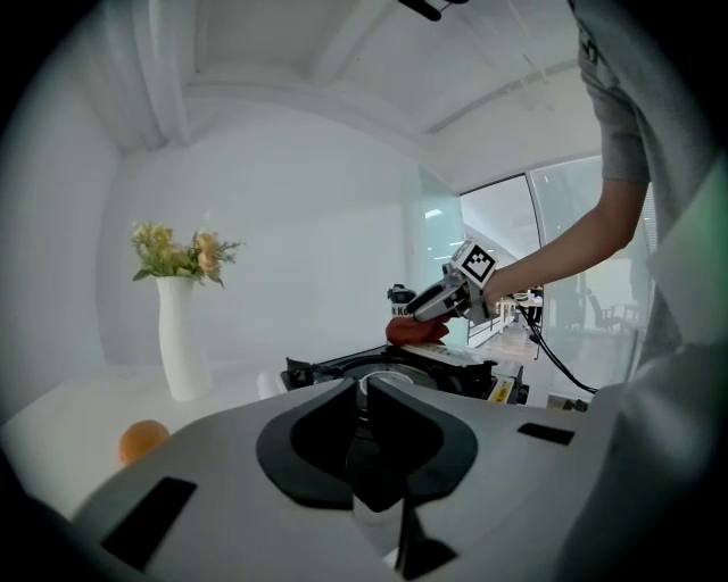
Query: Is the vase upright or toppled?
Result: Upright
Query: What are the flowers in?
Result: Vase
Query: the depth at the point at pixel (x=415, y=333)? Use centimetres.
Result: Maybe 34.2 cm.
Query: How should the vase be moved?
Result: Grip it gently around the body and keep it upright so it doesn't tip.
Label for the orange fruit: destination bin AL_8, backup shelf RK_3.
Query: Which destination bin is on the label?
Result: The destination bin is AL_8.
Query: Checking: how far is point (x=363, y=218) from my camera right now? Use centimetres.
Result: Roughly 120.0 cm.
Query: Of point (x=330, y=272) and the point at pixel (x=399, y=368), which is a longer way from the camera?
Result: It would be point (x=330, y=272).
